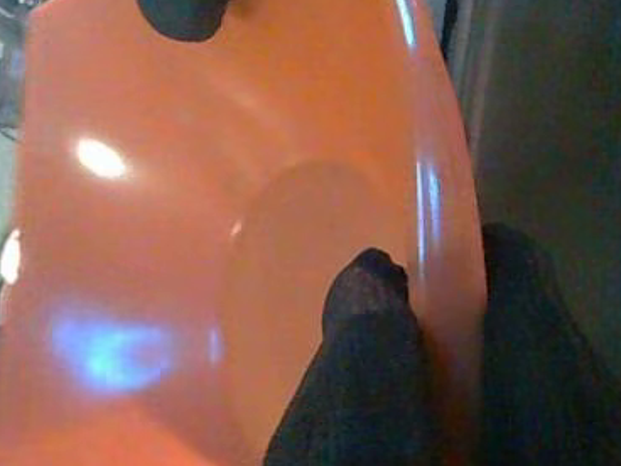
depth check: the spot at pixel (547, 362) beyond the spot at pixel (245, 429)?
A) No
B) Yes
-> A
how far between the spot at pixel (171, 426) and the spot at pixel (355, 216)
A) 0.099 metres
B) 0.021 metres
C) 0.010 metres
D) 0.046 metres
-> A
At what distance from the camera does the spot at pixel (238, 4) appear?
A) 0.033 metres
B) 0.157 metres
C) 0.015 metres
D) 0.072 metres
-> B
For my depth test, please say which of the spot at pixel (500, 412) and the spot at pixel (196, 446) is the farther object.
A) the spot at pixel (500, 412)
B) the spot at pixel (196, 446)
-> B
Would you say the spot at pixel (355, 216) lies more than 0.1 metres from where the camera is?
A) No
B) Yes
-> B
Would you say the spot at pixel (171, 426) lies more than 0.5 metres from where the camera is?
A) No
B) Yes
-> A
